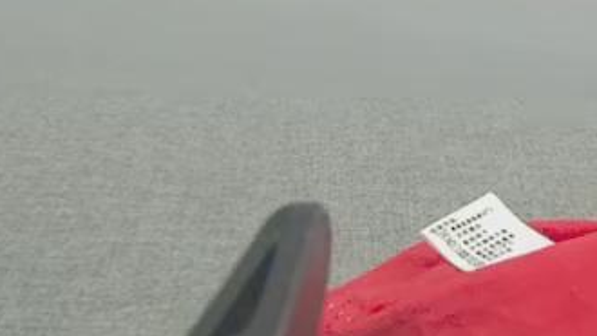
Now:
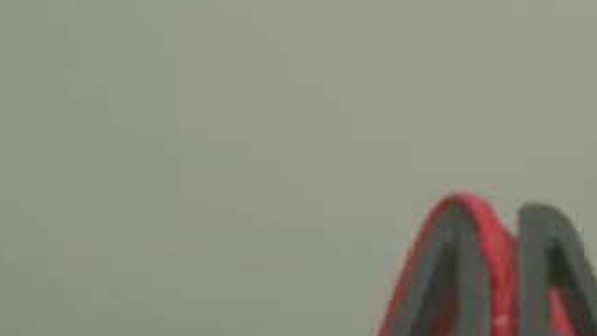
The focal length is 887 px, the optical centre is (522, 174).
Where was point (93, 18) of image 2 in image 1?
out of view
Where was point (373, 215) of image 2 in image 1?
out of view
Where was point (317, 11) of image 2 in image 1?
out of view
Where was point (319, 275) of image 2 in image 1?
out of view
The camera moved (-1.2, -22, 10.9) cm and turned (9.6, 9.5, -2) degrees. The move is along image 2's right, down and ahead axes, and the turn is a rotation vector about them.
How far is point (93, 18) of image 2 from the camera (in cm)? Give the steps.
In image 1: out of view, so can't triangulate
Depth ~ 41.9 cm
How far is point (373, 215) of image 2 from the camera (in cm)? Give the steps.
In image 1: out of view, so can't triangulate
Depth ~ 49.4 cm
